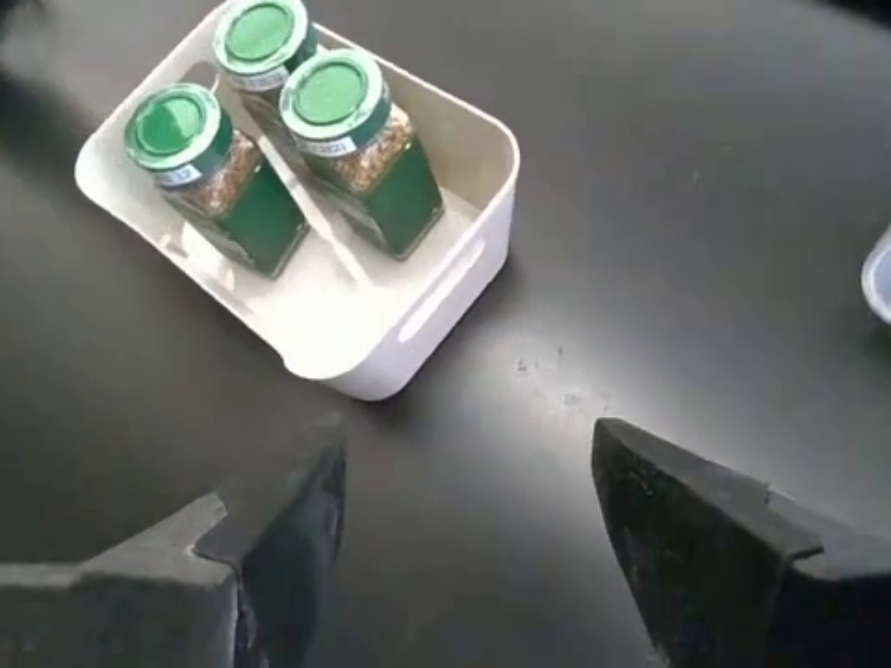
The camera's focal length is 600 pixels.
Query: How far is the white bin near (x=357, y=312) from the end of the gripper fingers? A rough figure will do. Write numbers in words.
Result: Twenty-three centimetres
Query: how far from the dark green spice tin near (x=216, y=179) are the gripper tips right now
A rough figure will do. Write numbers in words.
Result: Twenty-one centimetres
